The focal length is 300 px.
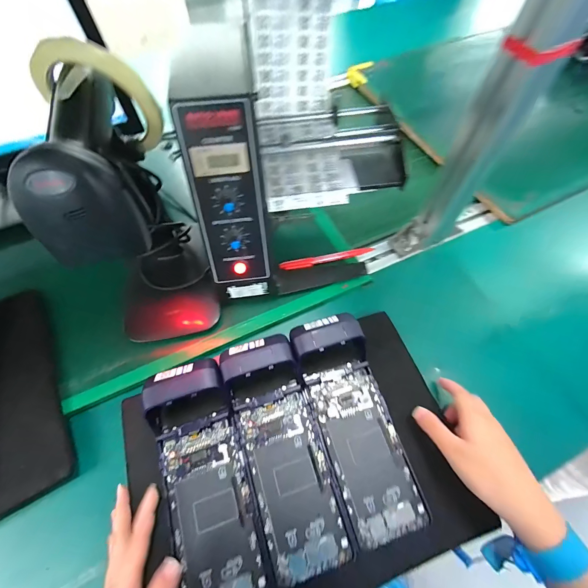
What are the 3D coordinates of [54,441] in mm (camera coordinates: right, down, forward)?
(-252, 155, 320)

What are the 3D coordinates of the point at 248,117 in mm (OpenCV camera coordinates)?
(-38, -150, 259)

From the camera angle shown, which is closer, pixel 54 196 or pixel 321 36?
pixel 54 196

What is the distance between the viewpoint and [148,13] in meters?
0.974

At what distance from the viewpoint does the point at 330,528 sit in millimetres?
289

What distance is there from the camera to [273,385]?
0.366 m

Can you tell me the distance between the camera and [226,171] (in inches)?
11.08

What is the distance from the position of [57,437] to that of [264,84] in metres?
0.433

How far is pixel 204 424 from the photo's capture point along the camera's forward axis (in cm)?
32.3

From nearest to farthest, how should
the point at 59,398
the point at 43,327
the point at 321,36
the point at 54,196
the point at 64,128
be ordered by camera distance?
the point at 54,196 < the point at 64,128 < the point at 321,36 < the point at 59,398 < the point at 43,327

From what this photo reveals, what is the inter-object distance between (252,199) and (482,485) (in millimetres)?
328

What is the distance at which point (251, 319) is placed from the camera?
0.404 m

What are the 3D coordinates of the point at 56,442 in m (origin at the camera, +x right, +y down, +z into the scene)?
(-0.250, 0.156, 0.320)

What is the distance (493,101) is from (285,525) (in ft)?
1.467

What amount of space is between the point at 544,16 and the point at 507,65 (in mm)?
36

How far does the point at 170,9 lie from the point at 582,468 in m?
1.651

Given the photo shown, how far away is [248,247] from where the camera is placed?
1.087 feet

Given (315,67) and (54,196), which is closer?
(54,196)

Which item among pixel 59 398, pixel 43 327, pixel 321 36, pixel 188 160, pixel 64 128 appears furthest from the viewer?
pixel 43 327

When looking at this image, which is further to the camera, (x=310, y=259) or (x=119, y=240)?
(x=310, y=259)

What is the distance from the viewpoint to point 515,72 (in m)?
0.261

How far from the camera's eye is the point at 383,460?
315 mm

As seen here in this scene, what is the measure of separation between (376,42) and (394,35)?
58 mm
